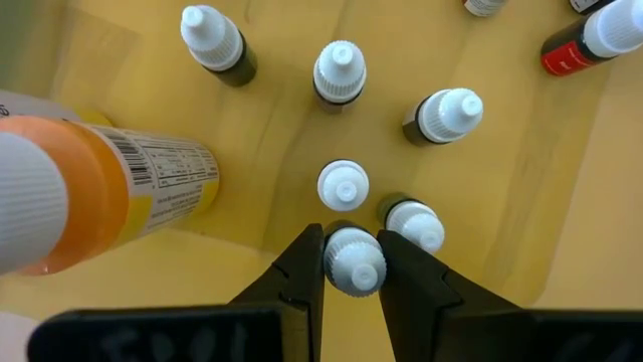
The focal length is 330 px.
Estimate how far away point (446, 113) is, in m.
0.101
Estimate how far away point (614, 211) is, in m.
0.145
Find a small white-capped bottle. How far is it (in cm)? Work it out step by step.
Location: (445, 116)
Opposite edges: (433, 95), (453, 140)
Span in pixels = √((453 − 433)² + (140 − 95)²) = 49 px
Actual span ≈ 1.6 cm
Depth = focal length × actual span ÷ span in pixels = 330 × 1.6 ÷ 49 = 10.8 cm
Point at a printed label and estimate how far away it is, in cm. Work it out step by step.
Location: (564, 60)
Opposite edges: (547, 70), (581, 53)
Span in pixels = √((581 − 547)² + (70 − 53)²) = 38 px
Actual span ≈ 1.5 cm
Depth = focal length × actual span ÷ span in pixels = 330 × 1.5 ÷ 38 = 13.0 cm
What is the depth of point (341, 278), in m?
0.084
